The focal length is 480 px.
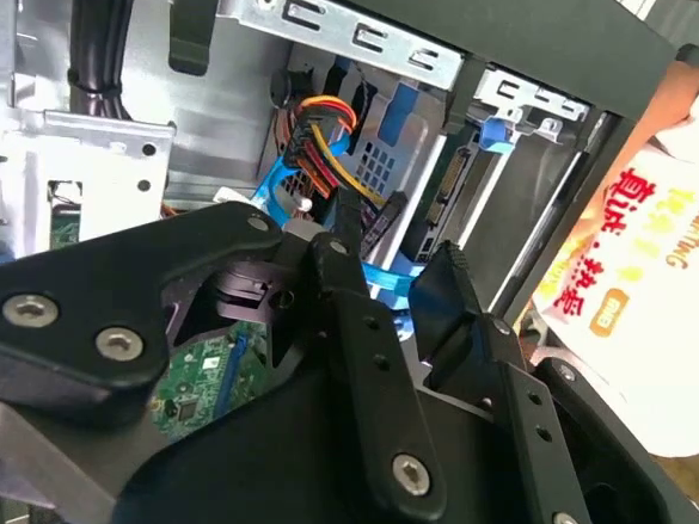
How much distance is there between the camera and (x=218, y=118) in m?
0.300

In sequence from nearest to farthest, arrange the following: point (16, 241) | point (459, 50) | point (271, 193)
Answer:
point (16, 241), point (459, 50), point (271, 193)

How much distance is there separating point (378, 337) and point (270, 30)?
8.1cm

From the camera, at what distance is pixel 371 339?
0.281 feet

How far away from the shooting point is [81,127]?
0.371 feet

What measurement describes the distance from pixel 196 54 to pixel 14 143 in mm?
45

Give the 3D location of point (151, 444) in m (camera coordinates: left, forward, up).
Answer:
(0.027, 0.065, -0.025)

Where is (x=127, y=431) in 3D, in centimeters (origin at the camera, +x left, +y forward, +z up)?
(3.1, 6.5, -2.3)

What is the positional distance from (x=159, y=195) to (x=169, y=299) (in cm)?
6.1

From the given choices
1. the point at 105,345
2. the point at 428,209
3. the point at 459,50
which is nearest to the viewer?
the point at 105,345

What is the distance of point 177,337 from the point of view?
93mm

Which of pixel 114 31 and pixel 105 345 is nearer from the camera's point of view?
pixel 105 345

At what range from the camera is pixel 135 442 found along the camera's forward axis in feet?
0.211

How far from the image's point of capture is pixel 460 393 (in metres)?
0.108

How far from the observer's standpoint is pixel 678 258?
25.43 inches

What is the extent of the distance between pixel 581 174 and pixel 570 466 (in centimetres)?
19.6

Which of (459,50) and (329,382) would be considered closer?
(329,382)

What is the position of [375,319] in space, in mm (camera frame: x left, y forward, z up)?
(-5, 92, -11)

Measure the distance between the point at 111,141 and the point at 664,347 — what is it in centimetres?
75.0

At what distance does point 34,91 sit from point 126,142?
10.8 cm

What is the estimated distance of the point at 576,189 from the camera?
24.2 centimetres

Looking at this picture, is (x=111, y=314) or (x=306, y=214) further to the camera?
(x=306, y=214)

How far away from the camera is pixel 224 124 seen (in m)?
0.304
